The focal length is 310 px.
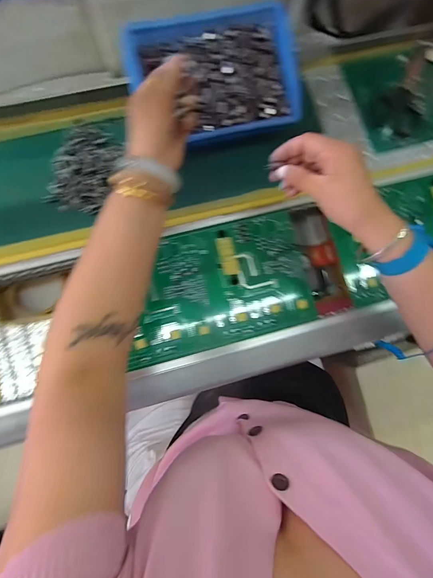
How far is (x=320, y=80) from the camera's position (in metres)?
0.47

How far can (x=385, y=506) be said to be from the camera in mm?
212

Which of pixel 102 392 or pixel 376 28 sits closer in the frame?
pixel 102 392

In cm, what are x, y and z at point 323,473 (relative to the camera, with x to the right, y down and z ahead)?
(8.9, 15.4, 25.1)

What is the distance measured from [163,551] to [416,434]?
1.869 ft

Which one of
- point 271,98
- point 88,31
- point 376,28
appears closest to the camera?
point 271,98

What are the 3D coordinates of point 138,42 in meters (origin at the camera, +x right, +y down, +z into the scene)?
(-0.090, -0.287, 0.370)

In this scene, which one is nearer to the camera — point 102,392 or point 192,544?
point 192,544

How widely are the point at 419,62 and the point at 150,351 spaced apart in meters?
0.58

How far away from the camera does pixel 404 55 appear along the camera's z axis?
1.545 feet

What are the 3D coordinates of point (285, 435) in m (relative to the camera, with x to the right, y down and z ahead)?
(0.070, 0.148, 0.304)

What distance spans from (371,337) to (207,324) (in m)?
0.23

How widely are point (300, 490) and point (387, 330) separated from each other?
0.27 metres

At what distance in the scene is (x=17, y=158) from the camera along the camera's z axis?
0.49 m

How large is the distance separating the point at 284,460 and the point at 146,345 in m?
0.22

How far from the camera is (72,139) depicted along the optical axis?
42.7cm

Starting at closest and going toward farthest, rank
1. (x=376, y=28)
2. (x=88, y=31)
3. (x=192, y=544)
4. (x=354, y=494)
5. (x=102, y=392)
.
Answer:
(x=192, y=544) → (x=354, y=494) → (x=102, y=392) → (x=88, y=31) → (x=376, y=28)

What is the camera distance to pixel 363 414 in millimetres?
622

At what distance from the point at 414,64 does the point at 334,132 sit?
6.73 inches

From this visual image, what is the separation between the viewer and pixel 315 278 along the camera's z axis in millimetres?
509

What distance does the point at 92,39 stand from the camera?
462mm

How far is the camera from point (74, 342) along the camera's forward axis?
0.27 metres

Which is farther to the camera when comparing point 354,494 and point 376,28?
point 376,28
